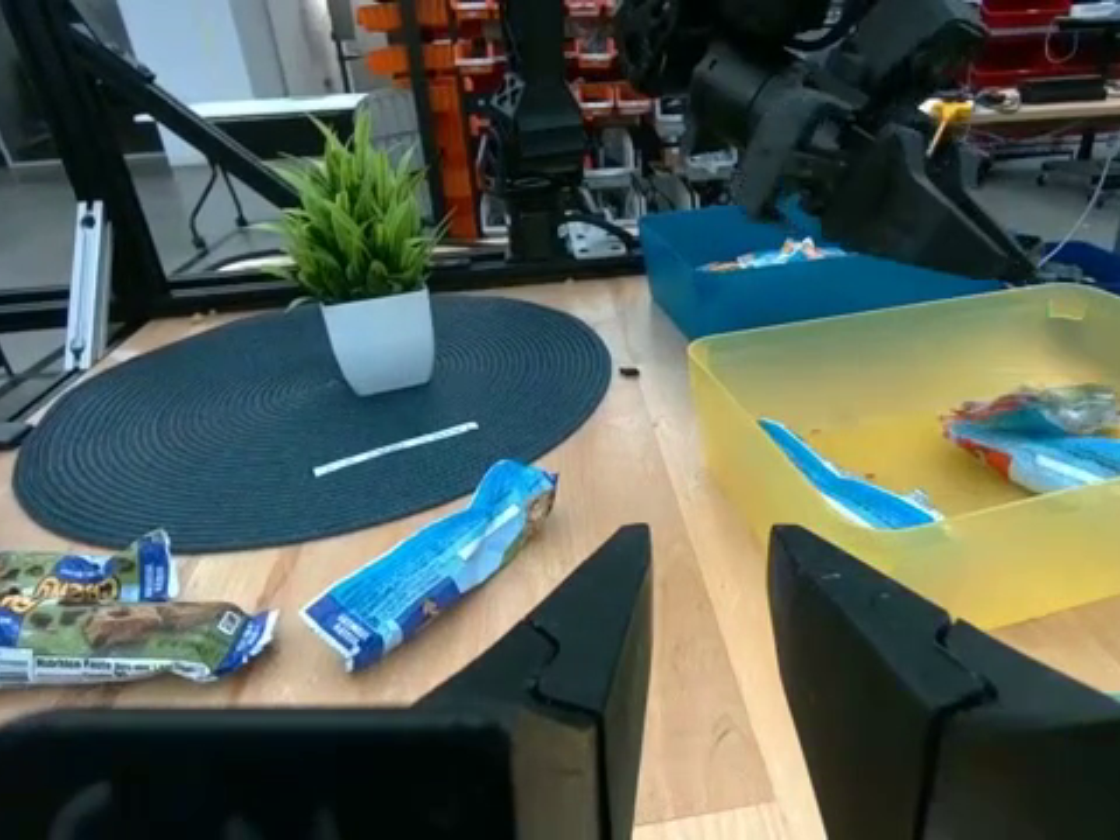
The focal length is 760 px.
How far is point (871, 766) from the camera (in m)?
0.071
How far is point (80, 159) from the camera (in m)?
0.605
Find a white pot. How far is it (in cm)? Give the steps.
Position in the image: (379, 327)
Edges: (334, 352), (433, 336)
Apparent size = √((433 - 334)² + (352 - 336)²) = 100 px
True size ≈ 6.2 cm
Distance from the camera = focal length × true size / apparent size = 760 × 6.2 / 100 = 47.1 cm
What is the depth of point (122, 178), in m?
0.623
